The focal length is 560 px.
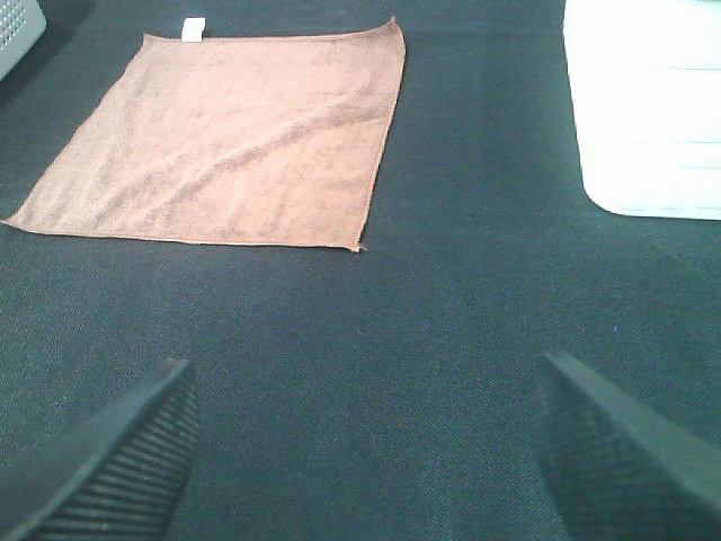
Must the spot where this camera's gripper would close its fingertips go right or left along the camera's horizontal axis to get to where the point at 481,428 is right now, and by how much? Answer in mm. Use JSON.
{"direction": "right", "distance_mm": 78}

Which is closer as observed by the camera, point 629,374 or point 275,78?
point 629,374

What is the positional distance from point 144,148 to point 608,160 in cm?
43.0

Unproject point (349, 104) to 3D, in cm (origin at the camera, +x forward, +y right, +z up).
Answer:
(59.1, -1.1, 15.4)

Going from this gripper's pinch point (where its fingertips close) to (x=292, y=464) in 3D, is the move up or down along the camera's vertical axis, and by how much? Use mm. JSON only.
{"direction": "down", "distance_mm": 105}

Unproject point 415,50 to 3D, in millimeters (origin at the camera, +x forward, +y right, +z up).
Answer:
(648, 62, 230)

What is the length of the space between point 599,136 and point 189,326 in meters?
0.345

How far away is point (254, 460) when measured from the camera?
36.4cm

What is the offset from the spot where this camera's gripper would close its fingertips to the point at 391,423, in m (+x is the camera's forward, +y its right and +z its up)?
(0.253, 0.020, -0.082)

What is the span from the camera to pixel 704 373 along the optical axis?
379 mm

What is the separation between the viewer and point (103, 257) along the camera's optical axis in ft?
1.580

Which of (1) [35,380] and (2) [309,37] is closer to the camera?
(1) [35,380]

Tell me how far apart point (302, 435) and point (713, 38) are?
0.346 metres

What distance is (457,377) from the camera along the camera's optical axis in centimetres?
39.0

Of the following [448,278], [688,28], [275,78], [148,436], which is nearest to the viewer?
[148,436]

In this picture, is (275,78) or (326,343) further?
(275,78)

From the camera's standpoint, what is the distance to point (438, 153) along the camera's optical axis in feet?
1.756

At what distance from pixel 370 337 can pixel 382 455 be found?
0.086 meters

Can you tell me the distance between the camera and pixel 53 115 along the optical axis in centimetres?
61.5

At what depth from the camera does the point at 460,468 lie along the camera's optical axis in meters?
0.352

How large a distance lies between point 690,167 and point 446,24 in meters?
0.365

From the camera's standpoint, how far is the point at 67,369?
1.367 feet

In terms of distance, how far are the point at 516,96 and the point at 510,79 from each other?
0.100 feet

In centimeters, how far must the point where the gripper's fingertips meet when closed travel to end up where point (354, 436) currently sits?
26.4

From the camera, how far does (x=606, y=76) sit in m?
0.399

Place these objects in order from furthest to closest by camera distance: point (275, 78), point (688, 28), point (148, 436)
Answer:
point (275, 78) > point (688, 28) > point (148, 436)

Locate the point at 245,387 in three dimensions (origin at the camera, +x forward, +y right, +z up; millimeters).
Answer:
(397, -81, -96)
